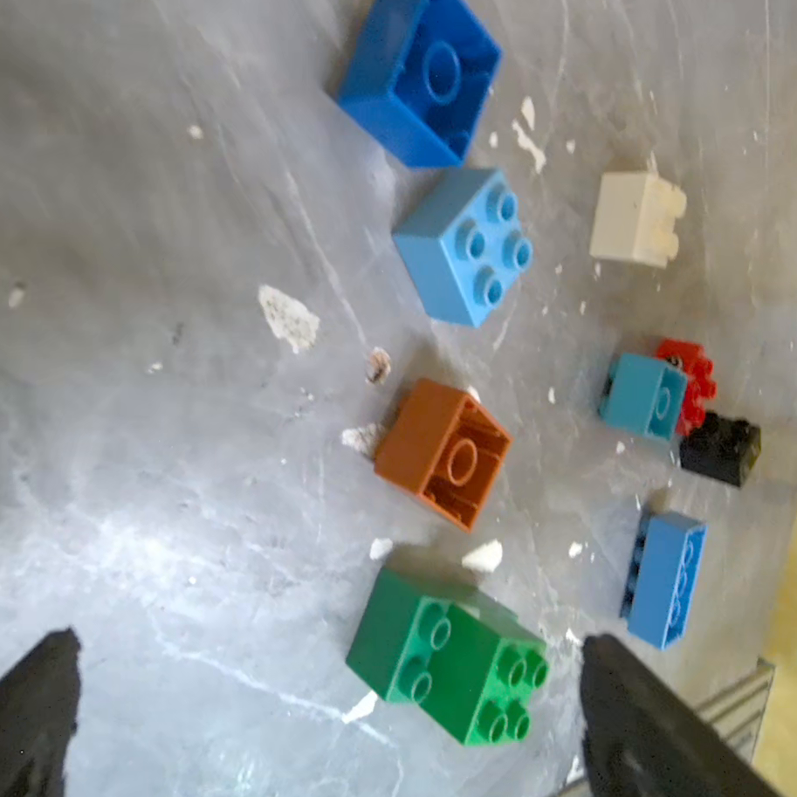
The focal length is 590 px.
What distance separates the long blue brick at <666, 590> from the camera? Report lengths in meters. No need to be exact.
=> About 0.31m.
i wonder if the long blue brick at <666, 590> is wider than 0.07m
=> No
